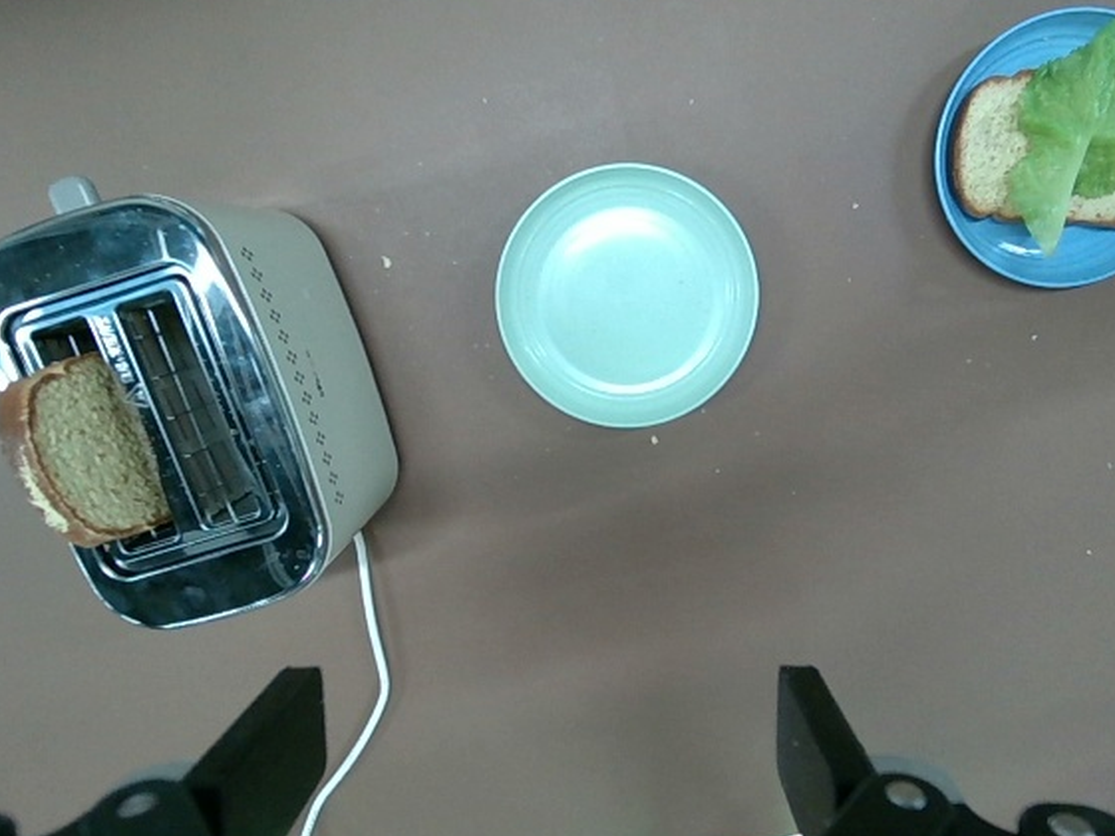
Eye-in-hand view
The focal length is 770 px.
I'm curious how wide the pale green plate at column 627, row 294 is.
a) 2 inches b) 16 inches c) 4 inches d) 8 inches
d
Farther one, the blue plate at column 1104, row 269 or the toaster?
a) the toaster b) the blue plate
b
